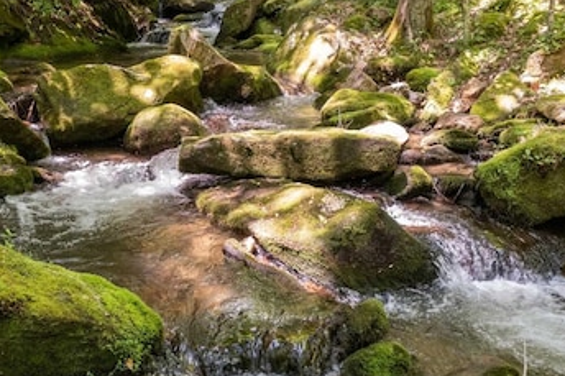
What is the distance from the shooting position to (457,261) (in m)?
6.30

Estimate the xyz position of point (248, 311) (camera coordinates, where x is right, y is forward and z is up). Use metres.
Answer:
(-0.29, 4.94, -0.99)

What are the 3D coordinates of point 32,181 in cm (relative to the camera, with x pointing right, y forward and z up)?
(-321, 735, 8)

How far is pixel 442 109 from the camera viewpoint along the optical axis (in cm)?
985

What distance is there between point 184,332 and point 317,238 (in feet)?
5.58

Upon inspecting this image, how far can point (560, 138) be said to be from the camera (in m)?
6.98

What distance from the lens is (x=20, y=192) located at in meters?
7.11

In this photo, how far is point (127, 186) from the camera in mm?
7720

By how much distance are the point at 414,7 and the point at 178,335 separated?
361 inches

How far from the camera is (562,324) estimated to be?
5595 millimetres

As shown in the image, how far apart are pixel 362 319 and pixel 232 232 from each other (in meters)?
1.90

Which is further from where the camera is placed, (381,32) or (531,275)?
(381,32)

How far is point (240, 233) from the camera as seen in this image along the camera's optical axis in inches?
244

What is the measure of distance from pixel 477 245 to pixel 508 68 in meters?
4.82

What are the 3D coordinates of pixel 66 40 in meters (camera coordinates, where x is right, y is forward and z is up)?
(-5.24, 13.85, 3.59)

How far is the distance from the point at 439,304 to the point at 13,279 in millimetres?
3755

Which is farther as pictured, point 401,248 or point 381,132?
point 381,132

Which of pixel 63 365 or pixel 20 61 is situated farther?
pixel 20 61

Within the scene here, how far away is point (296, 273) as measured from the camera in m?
5.63

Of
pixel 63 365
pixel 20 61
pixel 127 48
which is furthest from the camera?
pixel 127 48

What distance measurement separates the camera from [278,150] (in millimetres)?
7291

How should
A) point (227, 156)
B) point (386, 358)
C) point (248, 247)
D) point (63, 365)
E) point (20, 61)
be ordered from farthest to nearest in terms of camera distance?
1. point (20, 61)
2. point (227, 156)
3. point (248, 247)
4. point (386, 358)
5. point (63, 365)

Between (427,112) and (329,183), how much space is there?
120 inches
